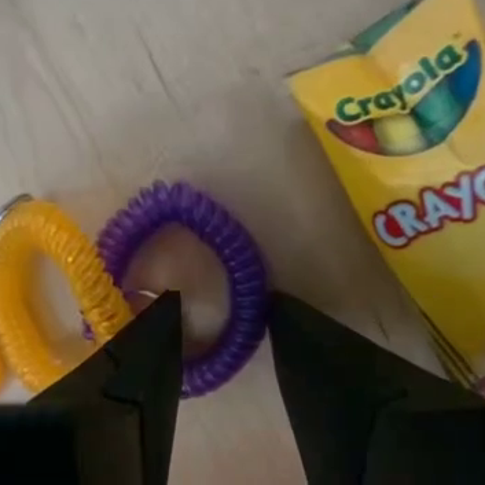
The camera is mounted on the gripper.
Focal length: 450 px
What lateral offset separates the yellow crayon box at pixel 466,209 from the gripper's fingertips in mm?

It's 36 mm to the right.

How far does the yellow crayon box at pixel 466,209 lie from the point of view of this shot in mm?

Around 74 mm.

